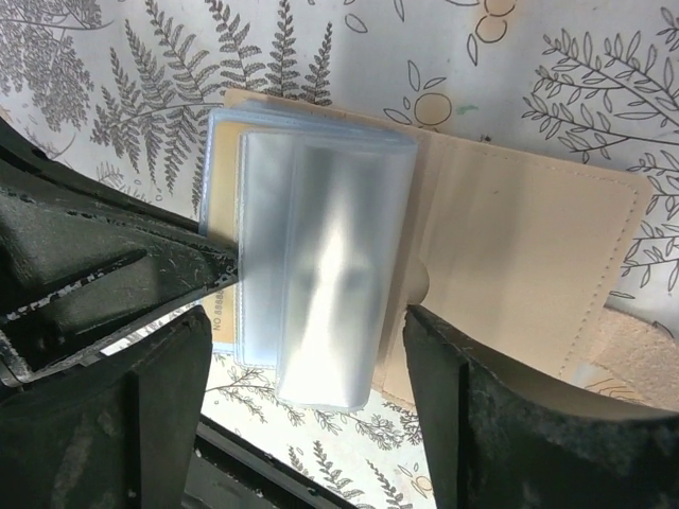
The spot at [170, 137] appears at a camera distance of 22.0 centimeters.
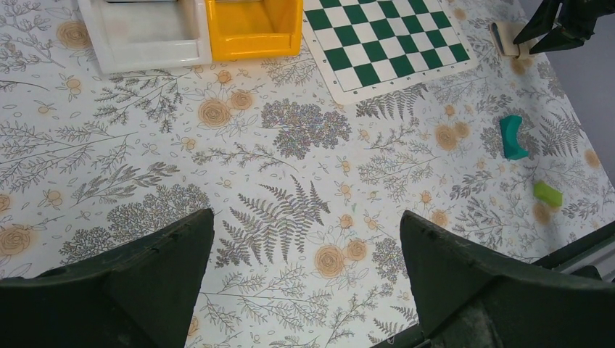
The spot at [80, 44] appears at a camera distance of 36.6 centimeters.
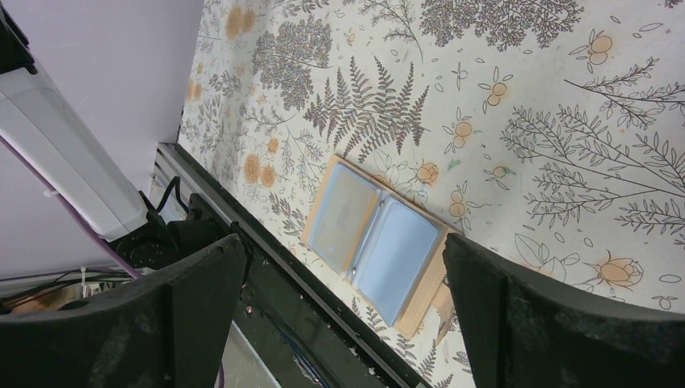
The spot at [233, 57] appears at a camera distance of 50.3 centimeters.
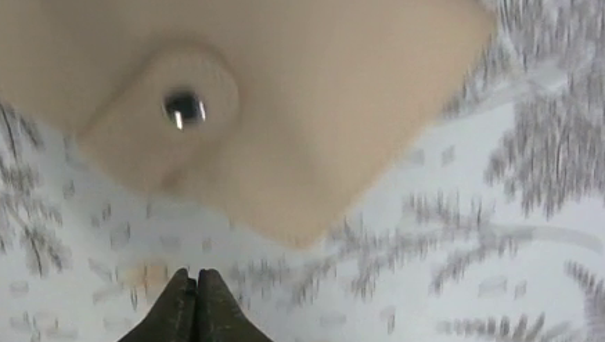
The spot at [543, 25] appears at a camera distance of 16.1 centimeters.
